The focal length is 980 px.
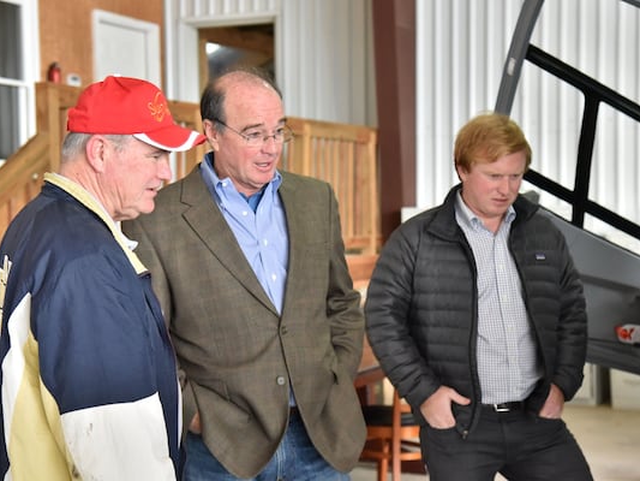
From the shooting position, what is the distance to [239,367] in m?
2.26

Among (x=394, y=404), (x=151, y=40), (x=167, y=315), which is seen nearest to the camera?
(x=167, y=315)

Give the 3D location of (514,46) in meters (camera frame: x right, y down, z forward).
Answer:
(0.64, -0.64, 3.23)

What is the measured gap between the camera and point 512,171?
2529 mm

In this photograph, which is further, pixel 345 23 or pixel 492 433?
pixel 345 23

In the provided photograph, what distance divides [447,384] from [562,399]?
0.31 m

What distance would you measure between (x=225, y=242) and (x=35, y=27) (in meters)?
6.25

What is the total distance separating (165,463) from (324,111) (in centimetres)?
774

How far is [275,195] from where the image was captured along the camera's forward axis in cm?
244

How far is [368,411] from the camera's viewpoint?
15.3 ft

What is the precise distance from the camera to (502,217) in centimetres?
264

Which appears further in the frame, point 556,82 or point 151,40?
point 151,40

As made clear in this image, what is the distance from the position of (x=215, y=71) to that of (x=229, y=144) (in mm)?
9873

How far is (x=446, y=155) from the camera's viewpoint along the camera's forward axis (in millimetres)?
8233

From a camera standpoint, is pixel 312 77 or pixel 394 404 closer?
pixel 394 404

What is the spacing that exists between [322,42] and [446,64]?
1460 mm

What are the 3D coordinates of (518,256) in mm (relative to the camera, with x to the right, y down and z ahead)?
(521, 43, 2579)

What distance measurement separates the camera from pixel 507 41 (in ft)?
26.5

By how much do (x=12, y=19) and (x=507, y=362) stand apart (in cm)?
634

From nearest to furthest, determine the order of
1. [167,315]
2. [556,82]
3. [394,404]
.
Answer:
1. [167,315]
2. [394,404]
3. [556,82]

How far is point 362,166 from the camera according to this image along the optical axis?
8.44m

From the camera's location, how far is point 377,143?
8535 mm

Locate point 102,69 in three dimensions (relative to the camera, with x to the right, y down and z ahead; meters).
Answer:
(-1.93, -1.52, 8.76)
